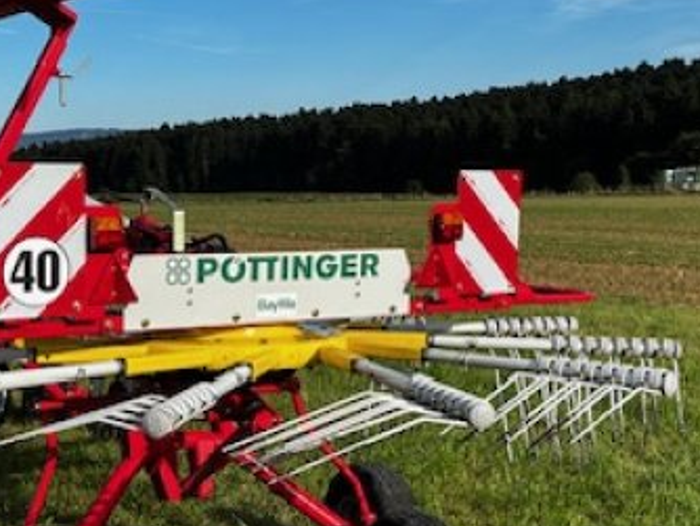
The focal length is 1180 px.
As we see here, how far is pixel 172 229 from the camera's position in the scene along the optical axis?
4123mm

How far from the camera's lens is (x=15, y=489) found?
508 centimetres

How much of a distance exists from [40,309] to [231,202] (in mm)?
56675

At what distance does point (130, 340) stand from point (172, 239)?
417 mm

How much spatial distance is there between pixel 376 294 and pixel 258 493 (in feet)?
4.66

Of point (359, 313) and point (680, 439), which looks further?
point (680, 439)

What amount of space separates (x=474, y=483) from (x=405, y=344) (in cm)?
148

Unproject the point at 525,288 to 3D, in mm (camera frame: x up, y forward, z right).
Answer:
(-92, 4317, 628)

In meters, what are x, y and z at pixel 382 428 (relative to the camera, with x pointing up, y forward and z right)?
(-0.80, 5.73, 0.15)

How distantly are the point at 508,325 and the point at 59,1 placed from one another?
1896 millimetres

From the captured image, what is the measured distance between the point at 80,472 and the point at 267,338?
2007mm

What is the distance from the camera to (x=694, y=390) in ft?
22.7

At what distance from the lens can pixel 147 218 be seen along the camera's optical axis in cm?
493

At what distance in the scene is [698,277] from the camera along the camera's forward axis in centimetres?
1590

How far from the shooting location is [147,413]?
2.94 metres

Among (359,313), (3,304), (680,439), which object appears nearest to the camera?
(3,304)

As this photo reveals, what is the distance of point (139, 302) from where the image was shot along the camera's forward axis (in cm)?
342

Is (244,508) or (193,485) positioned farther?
(244,508)

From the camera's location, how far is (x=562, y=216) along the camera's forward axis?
1437 inches

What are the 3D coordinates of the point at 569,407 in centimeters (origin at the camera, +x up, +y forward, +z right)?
(-57, 472, 86)

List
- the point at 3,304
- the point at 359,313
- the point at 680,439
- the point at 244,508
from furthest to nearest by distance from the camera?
the point at 680,439
the point at 244,508
the point at 359,313
the point at 3,304

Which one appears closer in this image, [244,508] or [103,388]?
[244,508]

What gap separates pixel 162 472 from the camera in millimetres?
3630
